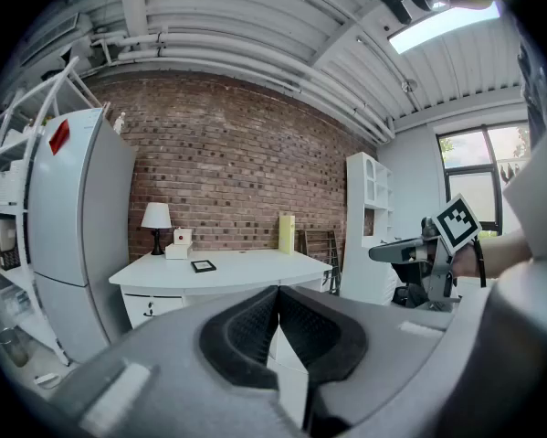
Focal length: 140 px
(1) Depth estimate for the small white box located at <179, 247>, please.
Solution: The distance from the camera to the small white box located at <179, 247> comes out to 77.9 centimeters.
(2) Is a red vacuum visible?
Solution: nope
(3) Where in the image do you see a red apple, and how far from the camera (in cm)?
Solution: I'd need a view that shows the red apple, and this one doesn't.
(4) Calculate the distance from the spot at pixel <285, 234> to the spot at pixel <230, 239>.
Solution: The segment joining the spot at pixel <285, 234> and the spot at pixel <230, 239> has a length of 47.4 centimeters.
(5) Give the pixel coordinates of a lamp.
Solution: <155, 222>
